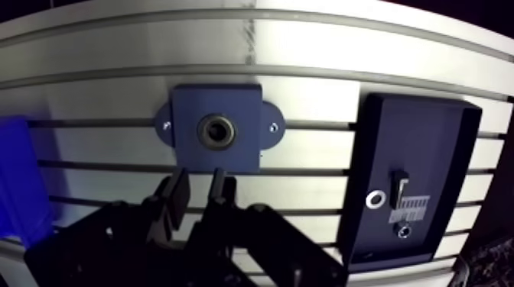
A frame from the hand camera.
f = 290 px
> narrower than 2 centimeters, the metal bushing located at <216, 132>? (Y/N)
N.
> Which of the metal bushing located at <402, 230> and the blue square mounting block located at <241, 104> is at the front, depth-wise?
The blue square mounting block.
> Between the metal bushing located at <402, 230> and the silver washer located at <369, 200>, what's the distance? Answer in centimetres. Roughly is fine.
7 centimeters.
